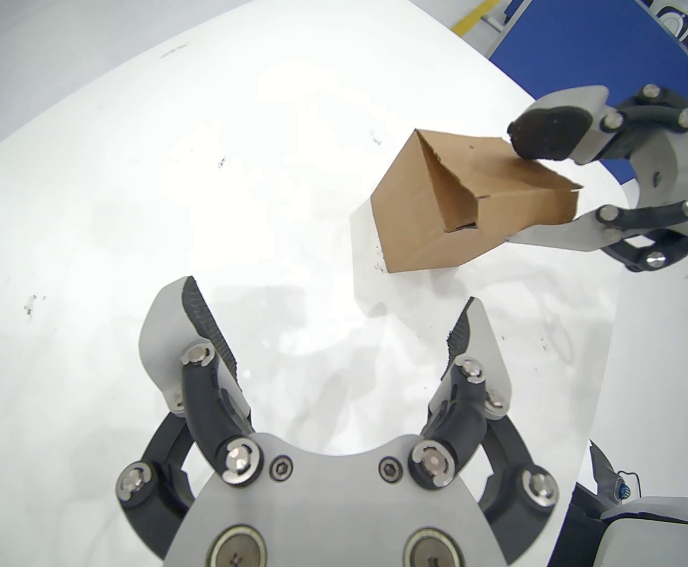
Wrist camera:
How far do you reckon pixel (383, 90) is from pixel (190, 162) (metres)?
around 0.237 m

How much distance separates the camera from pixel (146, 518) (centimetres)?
around 5.5 cm

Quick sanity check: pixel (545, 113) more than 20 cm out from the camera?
no

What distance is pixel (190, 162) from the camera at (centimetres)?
around 21.2 cm

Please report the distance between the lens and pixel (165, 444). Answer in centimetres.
around 7.5 cm

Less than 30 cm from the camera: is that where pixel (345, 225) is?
yes

